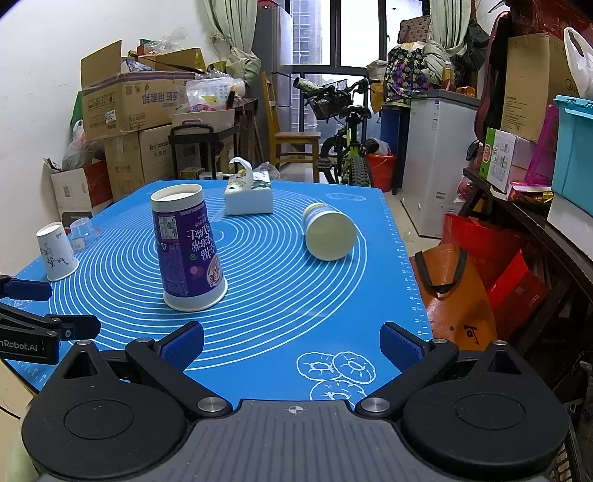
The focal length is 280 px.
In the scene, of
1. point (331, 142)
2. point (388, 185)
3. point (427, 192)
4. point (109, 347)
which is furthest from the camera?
point (388, 185)

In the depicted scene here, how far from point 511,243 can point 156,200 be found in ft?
3.453

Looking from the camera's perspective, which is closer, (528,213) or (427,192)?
(528,213)

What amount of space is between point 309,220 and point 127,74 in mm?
855

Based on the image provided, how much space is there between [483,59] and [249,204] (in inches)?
73.14

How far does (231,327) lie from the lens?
265 mm

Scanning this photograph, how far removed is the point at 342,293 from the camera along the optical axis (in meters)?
0.314

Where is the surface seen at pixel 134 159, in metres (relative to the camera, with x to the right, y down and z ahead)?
(-0.604, -0.375, 0.857)

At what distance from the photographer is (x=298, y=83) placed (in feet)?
4.085

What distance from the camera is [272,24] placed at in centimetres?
168.6

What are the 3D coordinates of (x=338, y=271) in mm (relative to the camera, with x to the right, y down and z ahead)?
(54, 14, 352)

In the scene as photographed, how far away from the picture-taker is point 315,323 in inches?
10.77

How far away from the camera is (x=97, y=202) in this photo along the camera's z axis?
951mm

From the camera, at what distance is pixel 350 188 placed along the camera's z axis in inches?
26.21

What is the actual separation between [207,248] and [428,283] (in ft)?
1.842

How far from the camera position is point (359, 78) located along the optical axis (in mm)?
2439

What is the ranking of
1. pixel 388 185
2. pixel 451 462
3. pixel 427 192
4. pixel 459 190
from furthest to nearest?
pixel 388 185
pixel 427 192
pixel 459 190
pixel 451 462

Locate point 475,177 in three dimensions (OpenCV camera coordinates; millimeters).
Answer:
(735, -343, 930)

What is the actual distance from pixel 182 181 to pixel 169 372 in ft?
2.492

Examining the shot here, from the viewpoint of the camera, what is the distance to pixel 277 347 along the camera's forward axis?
0.245 meters

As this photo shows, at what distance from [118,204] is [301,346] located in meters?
0.611

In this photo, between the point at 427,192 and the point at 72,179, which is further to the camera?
the point at 427,192

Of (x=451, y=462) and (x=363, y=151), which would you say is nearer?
(x=451, y=462)
